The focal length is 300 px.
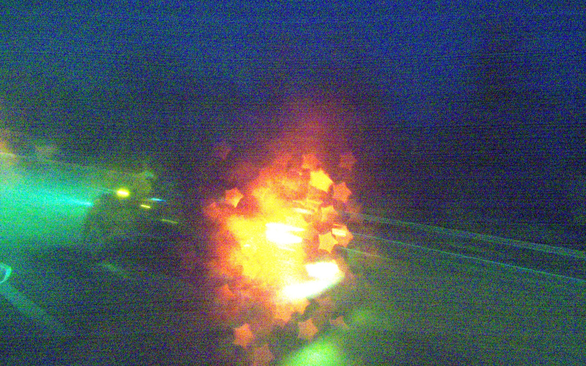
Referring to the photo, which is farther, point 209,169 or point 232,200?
point 209,169

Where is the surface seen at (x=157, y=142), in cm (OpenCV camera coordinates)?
(-3116, -1074, 6848)

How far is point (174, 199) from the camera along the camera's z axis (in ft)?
12.1

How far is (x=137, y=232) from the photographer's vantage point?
4.16 metres

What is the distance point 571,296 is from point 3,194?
668 inches

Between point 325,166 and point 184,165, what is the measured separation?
25.1 meters

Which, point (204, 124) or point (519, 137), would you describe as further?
point (204, 124)

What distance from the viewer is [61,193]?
1295cm

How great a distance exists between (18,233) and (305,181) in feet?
19.6

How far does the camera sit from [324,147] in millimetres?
31611

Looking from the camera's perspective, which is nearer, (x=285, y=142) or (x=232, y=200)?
(x=232, y=200)

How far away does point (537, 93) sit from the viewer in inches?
52.6

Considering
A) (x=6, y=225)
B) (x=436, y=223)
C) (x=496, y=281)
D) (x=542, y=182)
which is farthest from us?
(x=542, y=182)

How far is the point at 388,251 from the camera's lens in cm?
986

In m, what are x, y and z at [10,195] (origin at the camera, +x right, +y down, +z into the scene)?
(-9.90, 0.14, 10.51)

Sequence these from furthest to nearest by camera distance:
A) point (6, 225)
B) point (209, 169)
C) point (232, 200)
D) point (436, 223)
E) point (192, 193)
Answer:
point (209, 169) > point (436, 223) > point (6, 225) > point (192, 193) > point (232, 200)

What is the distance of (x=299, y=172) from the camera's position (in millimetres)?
45242

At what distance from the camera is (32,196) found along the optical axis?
36.9 ft

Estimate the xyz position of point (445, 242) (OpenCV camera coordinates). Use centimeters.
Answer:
(760, 248, 1510)

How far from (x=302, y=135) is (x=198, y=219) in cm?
4209

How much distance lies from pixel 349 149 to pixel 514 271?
2719cm

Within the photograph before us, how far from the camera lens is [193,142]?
42.7m

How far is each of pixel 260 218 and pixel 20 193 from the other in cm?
1296
